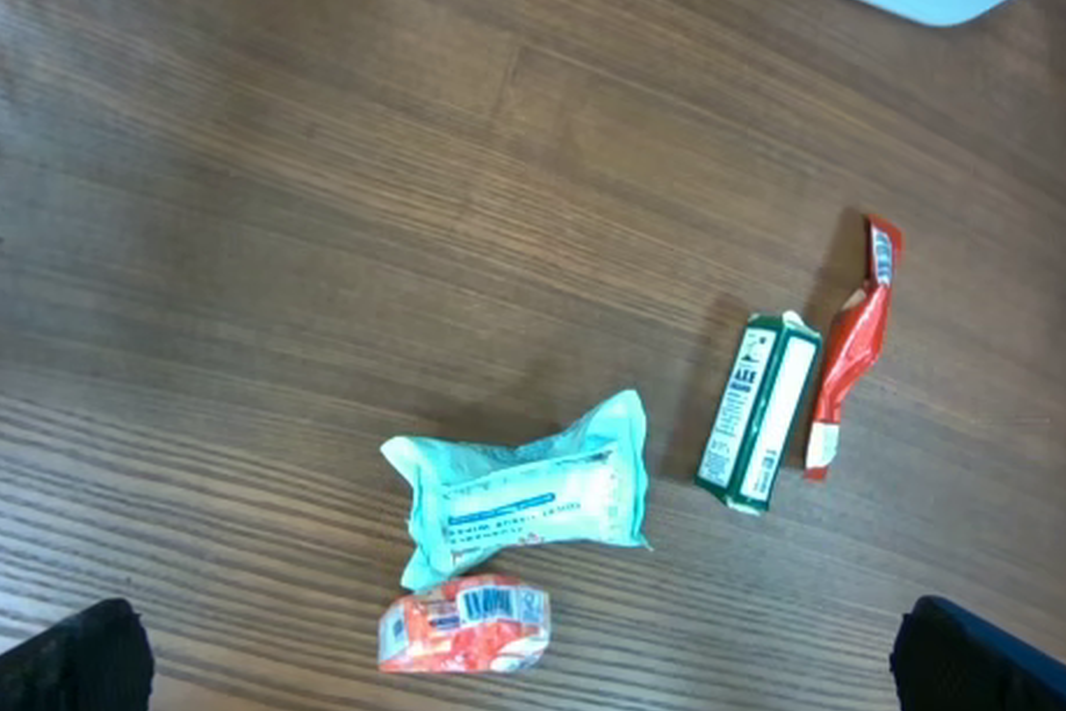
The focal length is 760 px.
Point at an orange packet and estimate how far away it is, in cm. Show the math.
Pixel: (470, 628)
Edge pixels: (379, 622), (549, 622)
Apparent span = 549 - 379 = 170 px
Real span ≈ 7.5 cm
Depth = focal length × real span / apparent span = 760 × 7.5 / 170 = 33.5 cm
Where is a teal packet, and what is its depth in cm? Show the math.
Pixel: (558, 489)
Edge pixels: (412, 512), (644, 466)
Apparent span = √((644 - 412)² + (512 - 466)²) = 237 px
Real span ≈ 10.8 cm
Depth = focal length × real span / apparent span = 760 × 10.8 / 237 = 34.6 cm
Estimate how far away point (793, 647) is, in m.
0.435
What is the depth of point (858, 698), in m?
0.453
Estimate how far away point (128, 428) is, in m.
0.326
